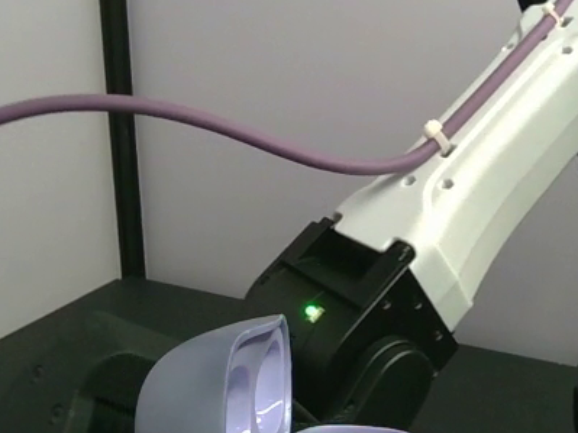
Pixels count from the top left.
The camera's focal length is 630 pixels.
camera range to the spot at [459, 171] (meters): 0.266
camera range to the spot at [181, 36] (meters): 0.951
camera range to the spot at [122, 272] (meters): 1.102
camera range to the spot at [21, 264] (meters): 0.911
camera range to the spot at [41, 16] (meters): 0.874
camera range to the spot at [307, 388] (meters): 0.234
